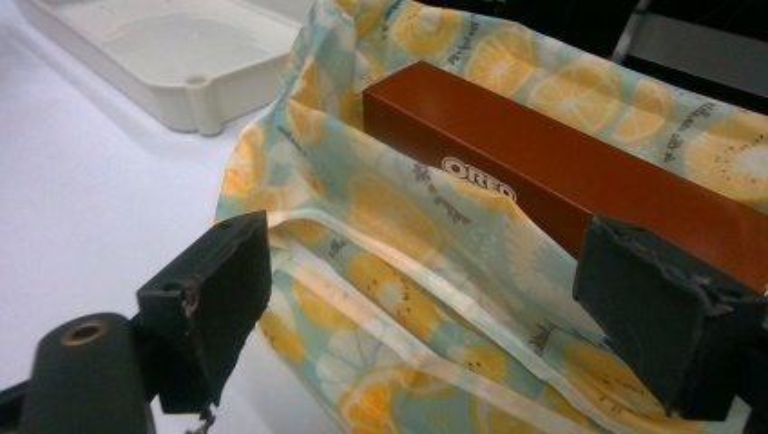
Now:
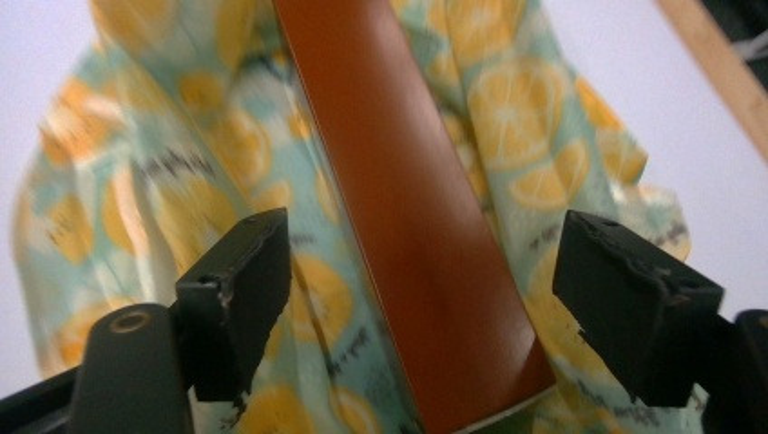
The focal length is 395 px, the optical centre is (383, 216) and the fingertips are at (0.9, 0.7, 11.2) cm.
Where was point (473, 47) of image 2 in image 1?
[508, 85]
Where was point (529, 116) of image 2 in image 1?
[588, 93]
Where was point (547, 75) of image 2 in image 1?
[585, 64]
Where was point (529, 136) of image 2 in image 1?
[600, 103]
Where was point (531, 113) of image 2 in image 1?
[588, 90]
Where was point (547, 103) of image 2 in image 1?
[600, 77]
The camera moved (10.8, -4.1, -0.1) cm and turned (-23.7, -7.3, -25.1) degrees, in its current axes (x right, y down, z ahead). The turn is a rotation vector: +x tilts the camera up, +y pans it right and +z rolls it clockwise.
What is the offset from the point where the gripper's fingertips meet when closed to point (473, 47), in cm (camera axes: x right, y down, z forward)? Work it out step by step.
In image 1: (508, 85)
Lens distortion: small
Corrected for the turn = (508, 85) rotated by (23.7, 7.3, 25.1) degrees = (704, -41)
Shift in x = 704 - 473 = 231 px
Pixels from centre = 704 - 383 = 321 px
Depth = (focal length * move right - pixels from centre * move ahead) / shift = (395 * 10.8 - 321 * (-0.1)) / 231 = (4266 - (-32.1)) / 231 = 4298.1 / 231 = 18.6 cm
Right of the camera = (x - centre x) * depth / focal length = (473 - 383) * 18.6 / 395 = 4.2 cm
Down from the camera = (y - centre y) * depth / focal length = (47 - 216) * 18.6 / 395 = -8.0 cm
From the fingertips = (right, down, depth) - fingertips = (4.2, -8.0, 18.6) - (0.9, 0.7, 11.2) = (3.3, -8.7, 7.4) cm
Would the fingertips close on that exact spot? no
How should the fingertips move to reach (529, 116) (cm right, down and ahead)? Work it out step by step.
In image 1: (588, 93)
Lens distortion: small
Corrected for the turn = (588, 93) rotated by (23.7, 7.3, 25.1) degrees = (794, 14)
Shift in x = 794 - 529 = 265 px
Pixels from centre = 794 - 383 = 411 px
Depth = (focal length * move right - pixels from centre * move ahead) / shift = (395 * 10.8 - 411 * (-0.1)) / 265 = (4266 - (-41.1)) / 265 = 4307.1 / 265 = 16.3 cm
Right of the camera = (x - centre x) * depth / focal length = (529 - 383) * 16.3 / 395 = 6.0 cm
Down from the camera = (y - centre y) * depth / focal length = (116 - 216) * 16.3 / 395 = -4.1 cm
From the fingertips = (right, down, depth) - fingertips = (6.0, -4.1, 16.3) - (0.9, 0.7, 11.2) = (5.1, -4.8, 5.1) cm
Would the fingertips close on that exact spot? no
